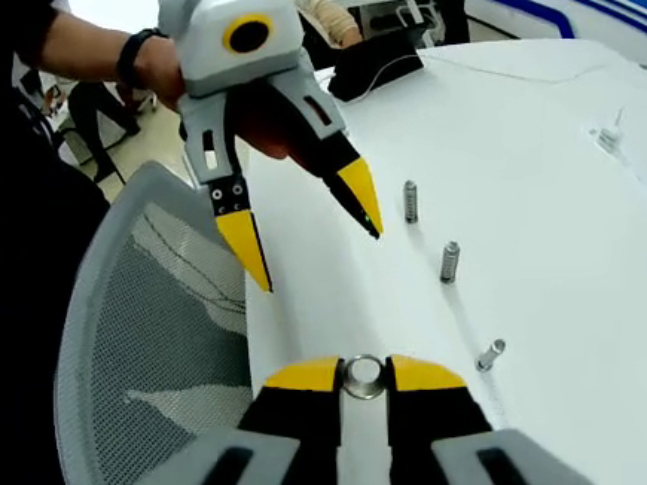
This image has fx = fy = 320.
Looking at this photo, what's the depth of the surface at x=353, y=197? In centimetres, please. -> 18.5 cm
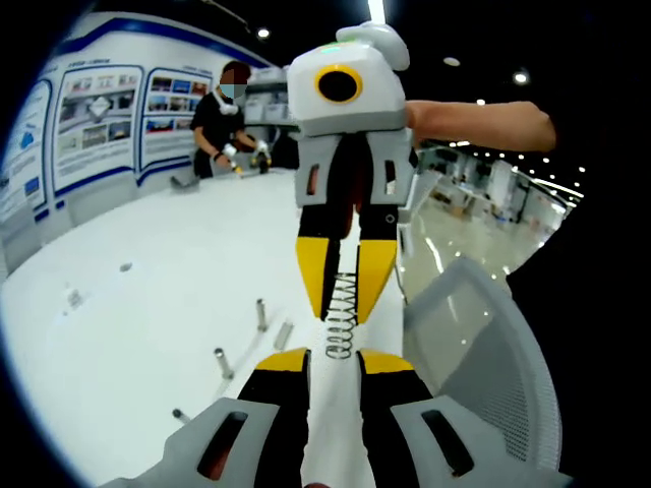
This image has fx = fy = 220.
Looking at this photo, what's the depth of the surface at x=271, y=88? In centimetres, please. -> 221.5 cm
